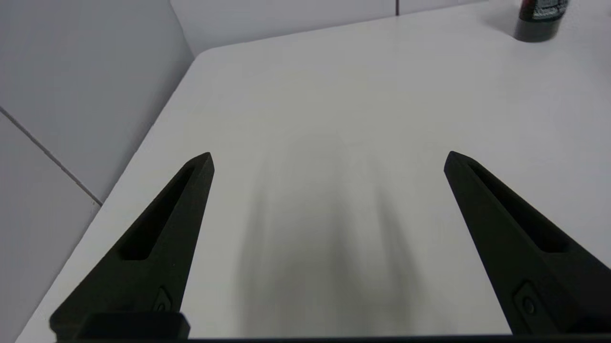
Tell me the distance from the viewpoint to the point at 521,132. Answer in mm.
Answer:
292 mm
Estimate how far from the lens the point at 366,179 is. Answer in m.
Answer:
0.285 m
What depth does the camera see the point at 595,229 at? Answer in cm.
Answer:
21.3 cm
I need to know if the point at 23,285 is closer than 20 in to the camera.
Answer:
yes
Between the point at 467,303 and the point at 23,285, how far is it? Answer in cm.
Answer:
32.9 cm
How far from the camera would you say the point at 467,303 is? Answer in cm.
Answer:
19.5 cm
